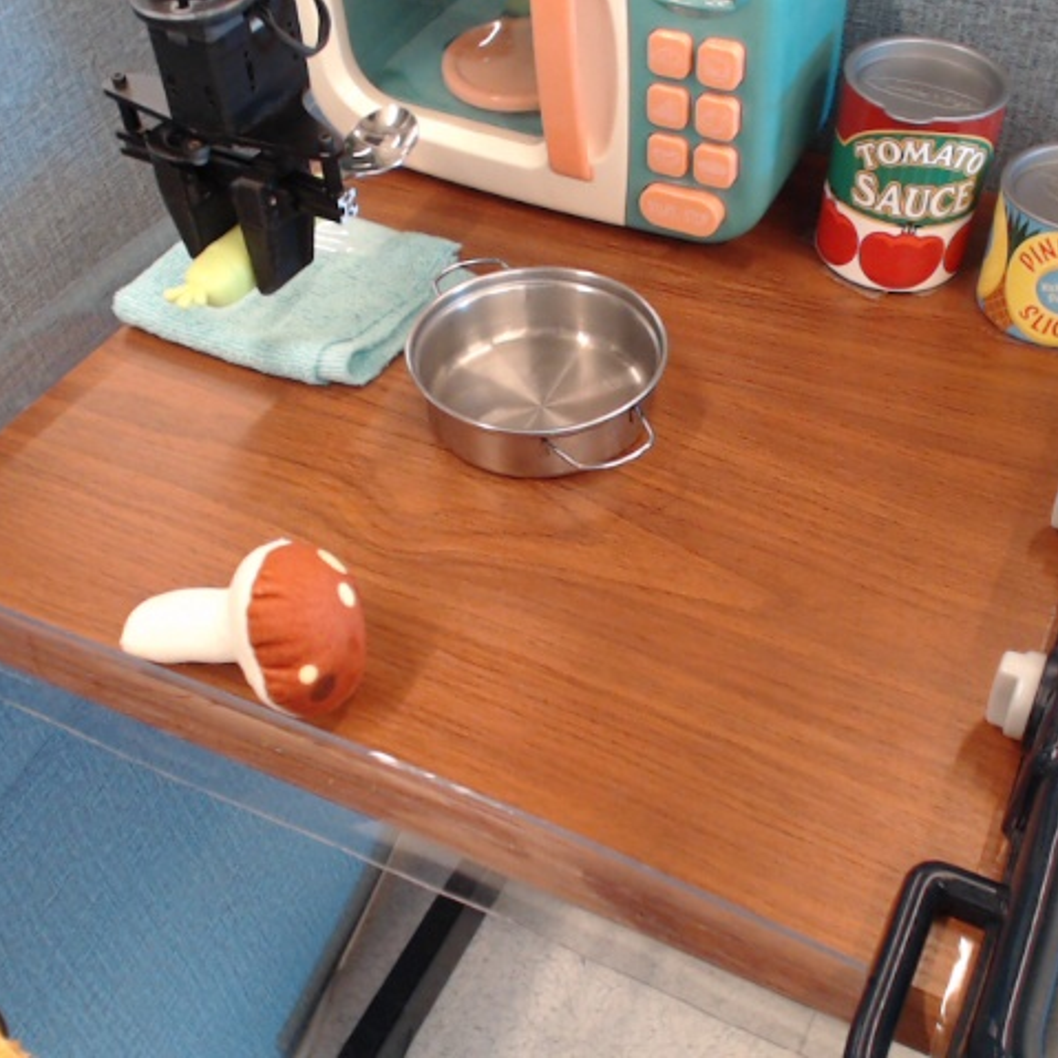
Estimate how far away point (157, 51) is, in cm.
46.3
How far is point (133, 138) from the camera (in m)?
0.508
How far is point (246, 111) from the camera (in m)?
0.476
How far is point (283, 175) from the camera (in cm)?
48.5
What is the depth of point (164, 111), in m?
0.486
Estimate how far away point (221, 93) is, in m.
0.463
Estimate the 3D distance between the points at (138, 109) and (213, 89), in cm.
4.7
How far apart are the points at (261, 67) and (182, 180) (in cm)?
5.5
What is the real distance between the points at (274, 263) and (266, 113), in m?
0.054
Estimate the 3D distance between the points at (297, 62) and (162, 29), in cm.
5.9
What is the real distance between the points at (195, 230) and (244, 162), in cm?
3.7
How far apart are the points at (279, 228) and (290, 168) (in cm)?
2.2
